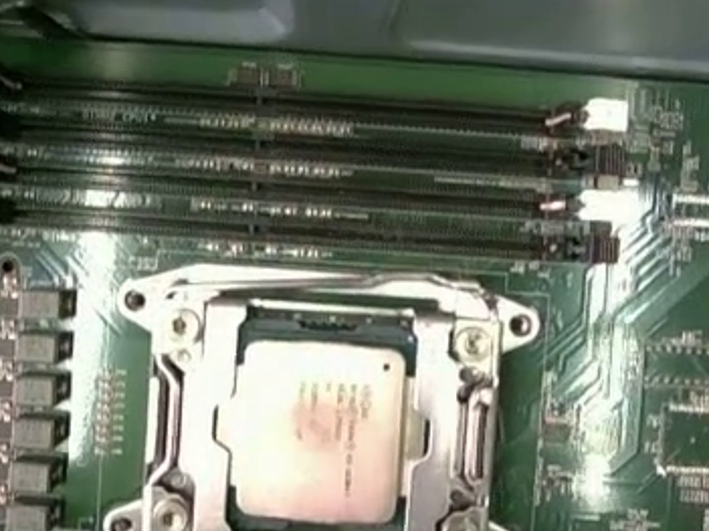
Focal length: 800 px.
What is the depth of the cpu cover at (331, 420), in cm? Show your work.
Physical size ≈ 8.3 cm
Edges: (149, 409), (494, 431)
Size in the image = √((494 − 149)² + (431 − 409)²) = 346 px
Distance = focal length × physical size / size in the image = 800 × 8.3 / 346 = 19.2 cm
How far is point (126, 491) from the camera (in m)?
0.196
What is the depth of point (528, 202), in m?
0.194
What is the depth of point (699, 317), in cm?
19.8
